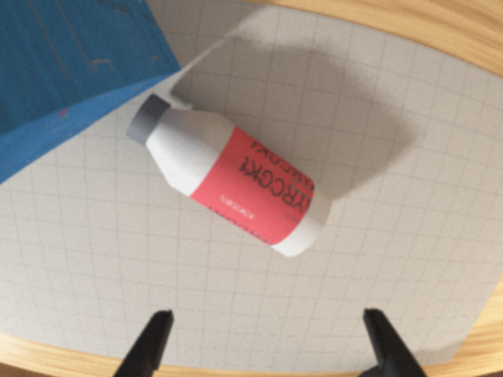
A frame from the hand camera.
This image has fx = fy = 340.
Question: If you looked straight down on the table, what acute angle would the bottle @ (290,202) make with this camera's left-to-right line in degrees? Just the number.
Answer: 36

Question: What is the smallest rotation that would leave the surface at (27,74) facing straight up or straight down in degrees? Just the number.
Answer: 90

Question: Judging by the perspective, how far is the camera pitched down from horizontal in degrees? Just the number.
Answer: 68

